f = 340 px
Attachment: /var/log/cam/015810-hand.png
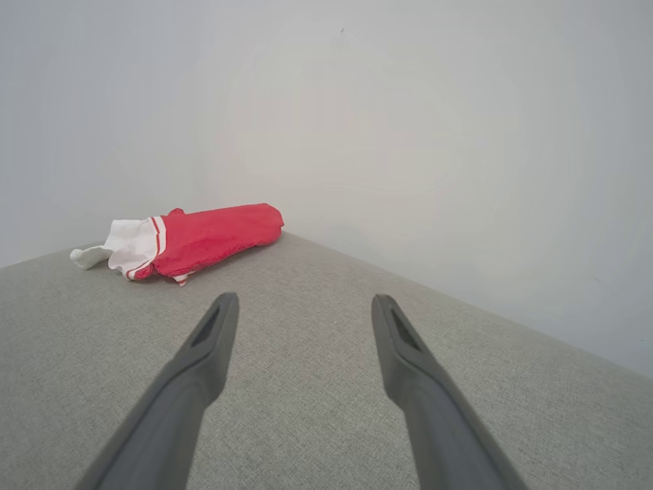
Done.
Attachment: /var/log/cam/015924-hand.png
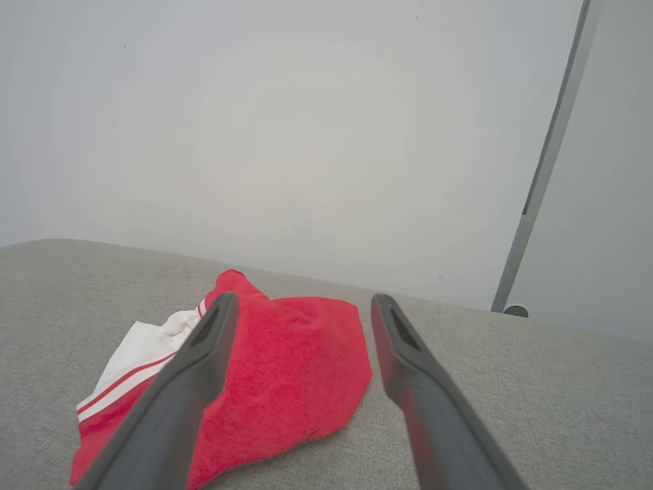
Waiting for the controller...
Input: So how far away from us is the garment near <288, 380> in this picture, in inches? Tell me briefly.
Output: It's about 9.1in away.
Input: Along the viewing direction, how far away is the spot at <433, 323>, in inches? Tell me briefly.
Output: The spot at <433, 323> sits about 15.4in away.
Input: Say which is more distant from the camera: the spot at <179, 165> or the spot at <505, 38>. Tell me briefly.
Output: The spot at <179, 165> is deeper.
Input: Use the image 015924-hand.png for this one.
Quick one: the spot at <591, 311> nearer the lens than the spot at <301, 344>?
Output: no
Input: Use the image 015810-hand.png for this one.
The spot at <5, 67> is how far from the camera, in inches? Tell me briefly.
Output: Roughly 25.6in from the viewpoint.
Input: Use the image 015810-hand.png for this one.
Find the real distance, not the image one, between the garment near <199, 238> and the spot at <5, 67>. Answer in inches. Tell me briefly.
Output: That's roughly 27.9in.
